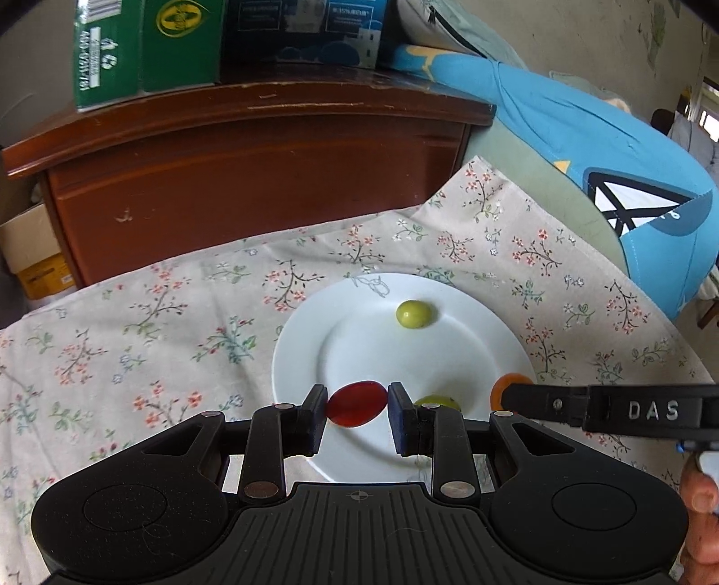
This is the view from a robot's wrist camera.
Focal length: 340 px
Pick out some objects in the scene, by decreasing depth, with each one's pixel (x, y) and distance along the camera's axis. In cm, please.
green round fruit: [410, 314], 26.4 cm
white plate: [348, 331], 26.2 cm
brown wooden cabinet: [136, 183], 21.1 cm
green round fruit: [441, 400], 20.3 cm

